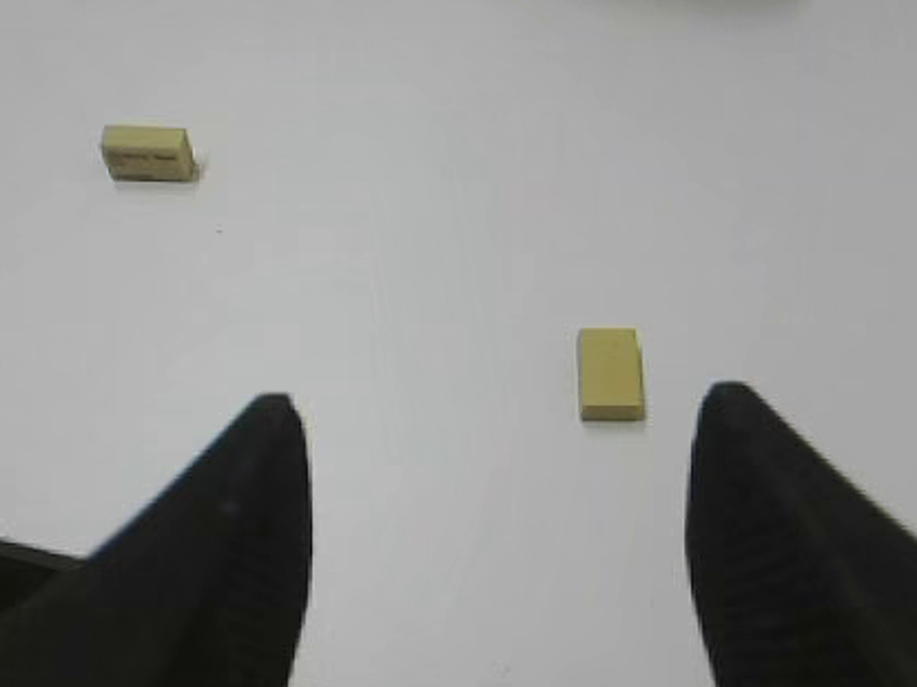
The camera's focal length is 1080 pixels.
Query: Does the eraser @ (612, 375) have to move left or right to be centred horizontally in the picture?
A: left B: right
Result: A: left
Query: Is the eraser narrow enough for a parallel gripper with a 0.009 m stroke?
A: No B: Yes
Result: A: No
